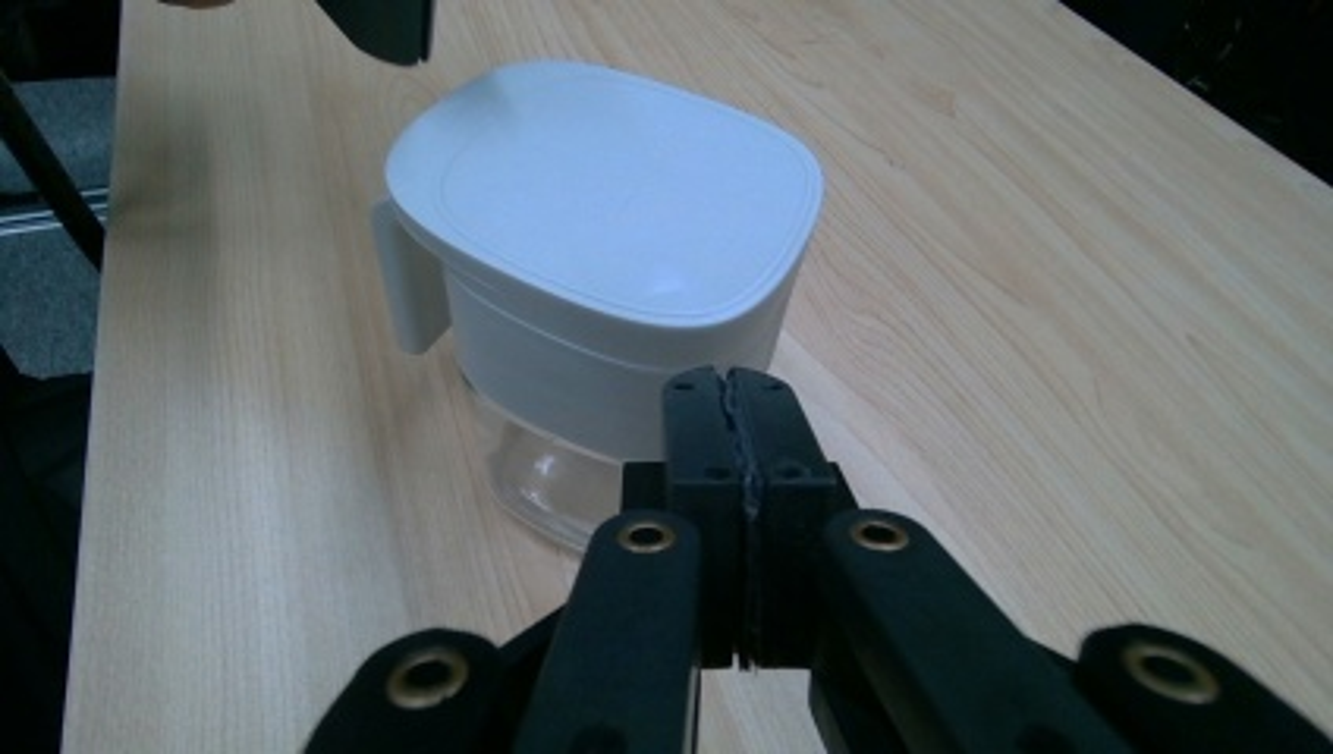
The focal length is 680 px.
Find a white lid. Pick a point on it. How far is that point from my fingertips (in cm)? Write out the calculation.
Where the fingertips would meet: at (718, 429), depth ≈ 11.2 cm
White lid: at (595, 190), depth ≈ 14.0 cm
Forward = object depth − fingertip depth = 14.0 − 11.2 = 2.8 cm
Right of the fingertips ≈ -2.3 cm
Down from the fingertips ≈ -4.7 cm
Straight-line distance = √(forward² + right² + down²) = √(2.8² + (-2.3)² + (-4.7)²) = 5.9 cm
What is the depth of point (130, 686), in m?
0.18
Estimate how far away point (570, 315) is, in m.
0.13
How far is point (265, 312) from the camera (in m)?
0.25
